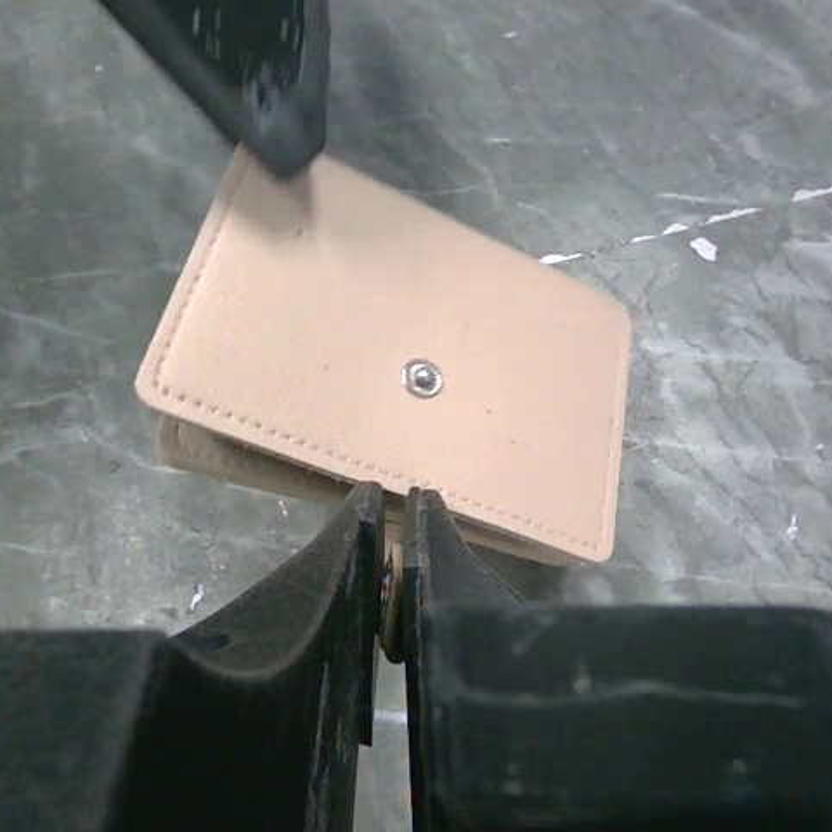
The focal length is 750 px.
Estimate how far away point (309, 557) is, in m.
0.105
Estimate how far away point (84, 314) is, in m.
0.229
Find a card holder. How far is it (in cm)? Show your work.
Pixel: (375, 351)
Endpoints: (174, 293), (624, 408)
Size in the image = sqrt((624 - 174)^2 + (408 - 293)^2) = 464 px
True size ≈ 10.3 cm
Depth = focal length * true size / size in the image = 750 * 10.3 / 464 = 16.6 cm
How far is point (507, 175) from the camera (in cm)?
24.0
